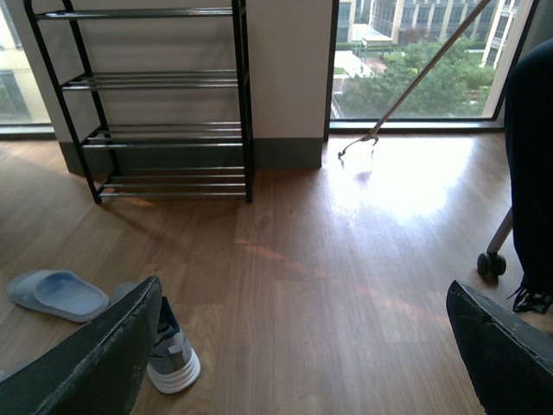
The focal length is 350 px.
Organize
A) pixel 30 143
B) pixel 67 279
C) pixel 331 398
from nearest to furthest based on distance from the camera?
pixel 331 398 < pixel 67 279 < pixel 30 143

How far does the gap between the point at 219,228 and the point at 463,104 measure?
1.390 metres

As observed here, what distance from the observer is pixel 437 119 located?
166.8 centimetres

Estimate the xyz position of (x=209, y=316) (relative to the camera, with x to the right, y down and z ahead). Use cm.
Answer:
(-14.6, 22.8, 74.6)

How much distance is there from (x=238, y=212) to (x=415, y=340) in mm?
611

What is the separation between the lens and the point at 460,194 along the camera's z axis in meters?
1.137

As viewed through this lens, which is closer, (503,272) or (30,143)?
(503,272)

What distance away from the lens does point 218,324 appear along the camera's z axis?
2.388 feet

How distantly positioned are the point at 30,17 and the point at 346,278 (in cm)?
102.4

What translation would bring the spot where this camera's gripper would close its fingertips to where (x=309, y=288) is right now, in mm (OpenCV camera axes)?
(69, 156, 704)

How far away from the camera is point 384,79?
5.306ft

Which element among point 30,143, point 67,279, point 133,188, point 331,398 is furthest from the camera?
point 30,143

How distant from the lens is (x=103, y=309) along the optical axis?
2.365ft

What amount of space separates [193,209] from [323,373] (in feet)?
2.155

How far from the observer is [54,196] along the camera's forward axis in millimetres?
1193

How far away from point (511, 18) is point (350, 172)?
103.4 cm

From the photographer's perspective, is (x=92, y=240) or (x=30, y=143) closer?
(x=92, y=240)

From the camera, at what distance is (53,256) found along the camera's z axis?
0.926m

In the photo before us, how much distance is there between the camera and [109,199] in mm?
1162

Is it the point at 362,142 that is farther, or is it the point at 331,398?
the point at 362,142

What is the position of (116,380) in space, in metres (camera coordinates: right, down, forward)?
(-0.035, 0.037, 0.075)

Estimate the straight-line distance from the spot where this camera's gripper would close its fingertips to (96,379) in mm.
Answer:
56

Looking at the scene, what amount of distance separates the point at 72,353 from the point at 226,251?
867 mm

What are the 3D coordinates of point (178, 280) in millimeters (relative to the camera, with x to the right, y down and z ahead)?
(-240, 168, 838)

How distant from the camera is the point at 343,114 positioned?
170.6cm

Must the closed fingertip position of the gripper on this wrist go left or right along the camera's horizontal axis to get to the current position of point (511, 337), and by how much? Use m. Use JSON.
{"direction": "right", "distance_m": 0.043}

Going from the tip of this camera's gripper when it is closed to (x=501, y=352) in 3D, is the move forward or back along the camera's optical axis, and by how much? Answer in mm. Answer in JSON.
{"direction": "back", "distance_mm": 23}
